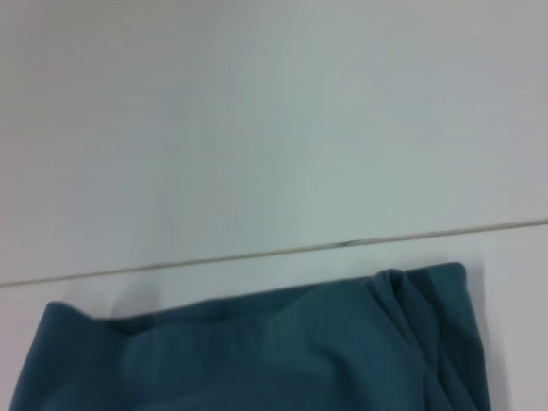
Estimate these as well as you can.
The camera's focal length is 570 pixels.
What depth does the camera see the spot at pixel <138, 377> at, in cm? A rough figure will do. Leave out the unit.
35
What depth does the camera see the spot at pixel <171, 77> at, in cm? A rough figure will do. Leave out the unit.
54
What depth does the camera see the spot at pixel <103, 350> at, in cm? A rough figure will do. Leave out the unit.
36
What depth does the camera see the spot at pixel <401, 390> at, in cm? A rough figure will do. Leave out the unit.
27
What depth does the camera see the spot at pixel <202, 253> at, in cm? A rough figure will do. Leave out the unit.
40
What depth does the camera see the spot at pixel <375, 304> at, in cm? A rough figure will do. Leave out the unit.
29
